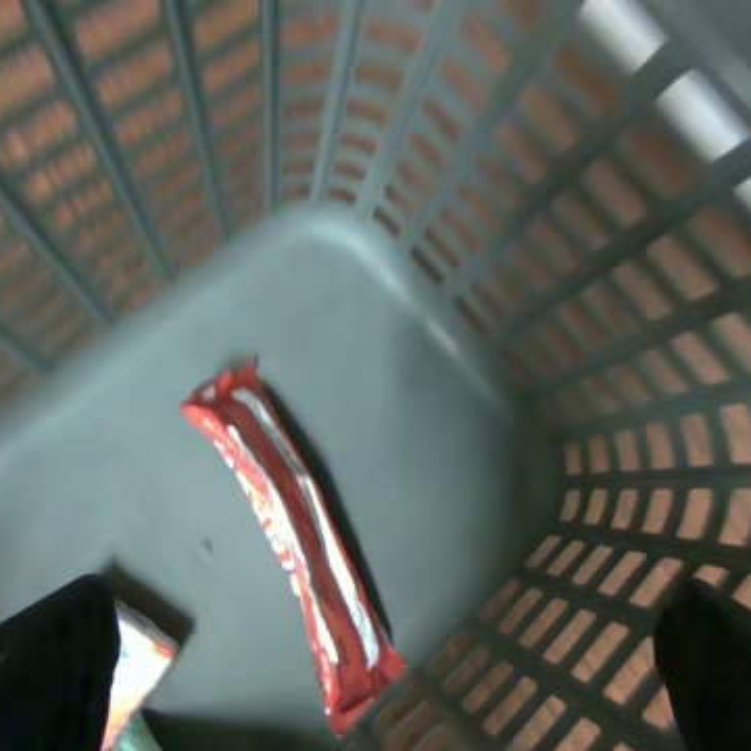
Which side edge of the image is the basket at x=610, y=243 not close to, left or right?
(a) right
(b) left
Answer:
(b)
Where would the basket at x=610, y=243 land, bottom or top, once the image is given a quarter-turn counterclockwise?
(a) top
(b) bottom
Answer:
(a)
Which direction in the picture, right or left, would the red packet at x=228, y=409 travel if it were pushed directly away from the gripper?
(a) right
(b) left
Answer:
(b)
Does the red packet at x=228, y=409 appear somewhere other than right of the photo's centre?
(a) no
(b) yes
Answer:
(b)
